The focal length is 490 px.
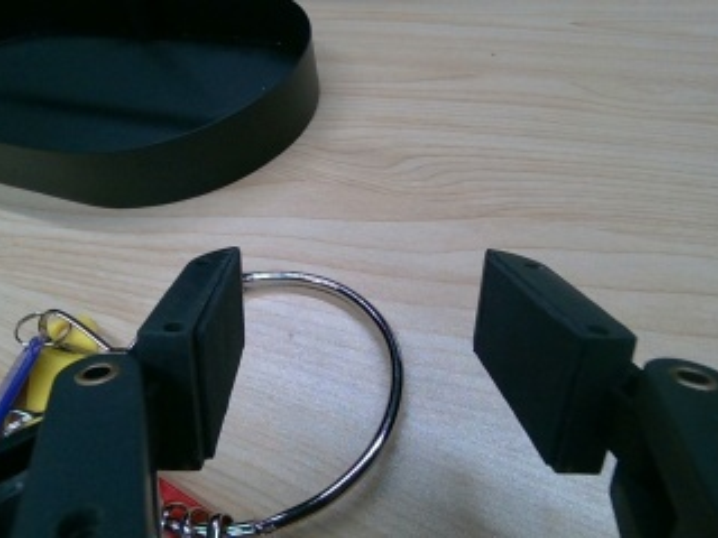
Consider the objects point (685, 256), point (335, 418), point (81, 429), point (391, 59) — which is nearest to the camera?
point (81, 429)

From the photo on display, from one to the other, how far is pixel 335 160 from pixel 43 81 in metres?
0.21

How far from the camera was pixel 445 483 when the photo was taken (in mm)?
125

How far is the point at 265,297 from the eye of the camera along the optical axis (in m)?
0.17

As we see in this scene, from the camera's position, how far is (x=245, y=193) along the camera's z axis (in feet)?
0.67

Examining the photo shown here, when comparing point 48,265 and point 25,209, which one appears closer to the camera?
point 48,265

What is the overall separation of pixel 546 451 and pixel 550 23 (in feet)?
0.87

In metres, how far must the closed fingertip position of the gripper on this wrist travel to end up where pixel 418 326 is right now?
0.05

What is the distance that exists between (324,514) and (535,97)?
0.654ft

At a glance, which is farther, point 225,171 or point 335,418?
point 225,171

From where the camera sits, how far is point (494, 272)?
0.317 ft

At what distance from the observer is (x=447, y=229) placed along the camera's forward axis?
18.1 cm

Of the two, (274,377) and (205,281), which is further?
(274,377)

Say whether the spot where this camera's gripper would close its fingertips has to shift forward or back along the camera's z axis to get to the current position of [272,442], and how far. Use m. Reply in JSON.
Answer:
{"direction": "forward", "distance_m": 0.021}

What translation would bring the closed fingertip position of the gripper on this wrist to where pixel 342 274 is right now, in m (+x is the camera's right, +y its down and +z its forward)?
(-0.006, -0.004, 0.059)

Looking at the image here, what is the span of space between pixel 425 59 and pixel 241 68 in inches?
4.02

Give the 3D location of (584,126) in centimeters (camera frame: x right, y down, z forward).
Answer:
(9.5, -6.0, 21.4)

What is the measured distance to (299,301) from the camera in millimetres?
165

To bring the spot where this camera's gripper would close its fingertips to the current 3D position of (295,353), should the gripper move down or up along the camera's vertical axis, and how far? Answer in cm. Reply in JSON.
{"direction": "down", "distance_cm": 2.0}

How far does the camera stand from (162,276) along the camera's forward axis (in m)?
0.18

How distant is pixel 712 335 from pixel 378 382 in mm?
96

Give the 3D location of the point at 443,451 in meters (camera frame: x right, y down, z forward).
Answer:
(0.022, 0.048, 0.130)

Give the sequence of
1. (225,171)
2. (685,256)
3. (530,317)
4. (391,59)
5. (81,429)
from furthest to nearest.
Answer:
(391,59)
(225,171)
(685,256)
(530,317)
(81,429)

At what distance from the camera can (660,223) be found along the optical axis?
17.5 centimetres

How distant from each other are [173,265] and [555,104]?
0.18m

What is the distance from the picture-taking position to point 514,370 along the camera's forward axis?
90 millimetres

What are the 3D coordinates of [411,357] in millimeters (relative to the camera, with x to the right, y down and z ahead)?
(15, 27, 148)
